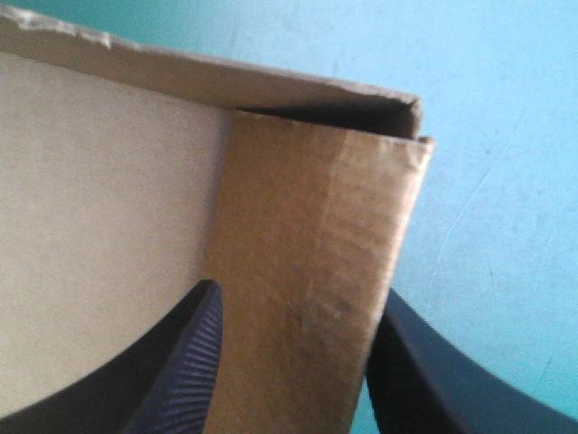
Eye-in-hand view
Q: Is the cardboard box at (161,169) left or right of the robot hand? Reply in plain English.
A: Left.
Q: To line the tool tip up with the cardboard box, do you move up or down in the image? Reply in plain English.
A: Direction: up.
Q: Estimate depth: the cardboard box. Reply in plain English.
A: Its depth is about 193 mm.
